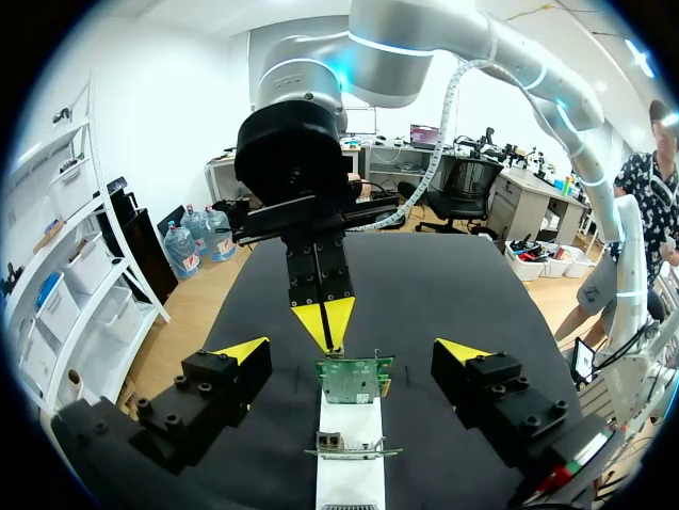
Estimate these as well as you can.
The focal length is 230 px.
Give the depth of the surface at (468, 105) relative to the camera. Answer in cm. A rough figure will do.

206 cm

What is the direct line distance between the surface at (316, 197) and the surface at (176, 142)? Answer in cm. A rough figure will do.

248 cm

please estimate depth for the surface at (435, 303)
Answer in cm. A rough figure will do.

40 cm

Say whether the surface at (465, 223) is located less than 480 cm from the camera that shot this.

Yes

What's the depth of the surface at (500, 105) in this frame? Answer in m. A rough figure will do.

1.87 m

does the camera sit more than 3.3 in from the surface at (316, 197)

Yes

